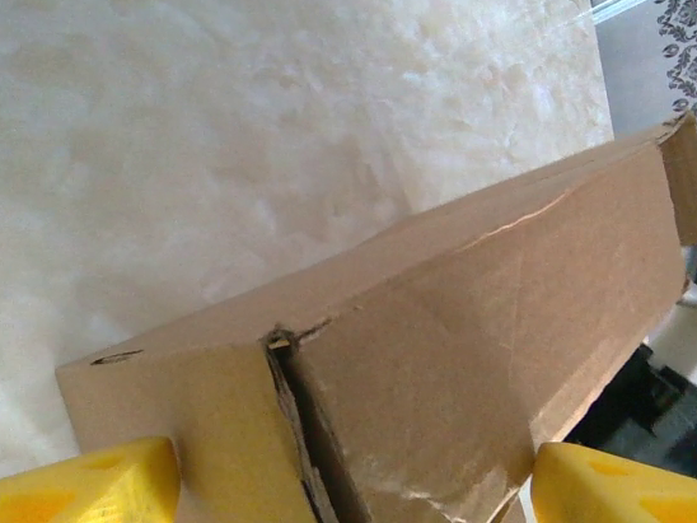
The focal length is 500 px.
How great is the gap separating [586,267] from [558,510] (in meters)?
0.055

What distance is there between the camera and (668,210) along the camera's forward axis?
150 millimetres

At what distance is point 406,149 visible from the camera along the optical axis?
307 millimetres

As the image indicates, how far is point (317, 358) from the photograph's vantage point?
66 mm

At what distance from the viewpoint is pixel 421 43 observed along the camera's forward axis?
33.2cm

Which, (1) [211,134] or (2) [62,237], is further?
(1) [211,134]

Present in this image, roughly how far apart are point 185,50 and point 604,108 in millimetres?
453

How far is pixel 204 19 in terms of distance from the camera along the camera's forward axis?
0.230 m

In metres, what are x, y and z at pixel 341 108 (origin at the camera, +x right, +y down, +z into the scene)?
(-0.004, -0.083, 0.278)

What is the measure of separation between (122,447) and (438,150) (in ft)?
0.923

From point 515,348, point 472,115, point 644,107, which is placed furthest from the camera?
point 644,107

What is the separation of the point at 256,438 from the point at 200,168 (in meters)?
0.168

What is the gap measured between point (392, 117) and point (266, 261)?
128 mm

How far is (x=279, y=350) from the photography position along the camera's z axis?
0.212ft

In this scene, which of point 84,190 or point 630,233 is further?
point 84,190

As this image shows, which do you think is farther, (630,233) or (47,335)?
(47,335)

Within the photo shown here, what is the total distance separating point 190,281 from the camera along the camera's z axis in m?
0.209

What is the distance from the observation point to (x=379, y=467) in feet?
0.228

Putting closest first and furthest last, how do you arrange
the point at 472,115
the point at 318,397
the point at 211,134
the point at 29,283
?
the point at 318,397, the point at 29,283, the point at 211,134, the point at 472,115

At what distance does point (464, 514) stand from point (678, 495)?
0.031 m

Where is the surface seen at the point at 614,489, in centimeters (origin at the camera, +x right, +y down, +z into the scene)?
(3.8, 3.3, 7.0)

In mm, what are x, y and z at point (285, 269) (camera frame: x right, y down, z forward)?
(-30, 4, 239)

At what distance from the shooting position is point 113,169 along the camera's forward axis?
0.195m
